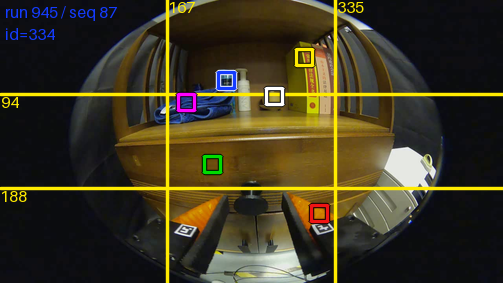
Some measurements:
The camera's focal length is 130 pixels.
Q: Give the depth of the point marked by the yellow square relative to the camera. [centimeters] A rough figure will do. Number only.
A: 28
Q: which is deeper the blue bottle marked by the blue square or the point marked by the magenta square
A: blue bottle marked by the blue square
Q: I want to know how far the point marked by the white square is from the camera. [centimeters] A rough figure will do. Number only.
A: 43
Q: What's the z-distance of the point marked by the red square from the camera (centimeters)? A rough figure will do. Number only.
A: 9
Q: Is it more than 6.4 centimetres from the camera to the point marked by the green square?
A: yes
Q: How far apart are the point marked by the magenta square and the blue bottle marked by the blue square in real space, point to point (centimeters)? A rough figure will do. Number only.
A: 23
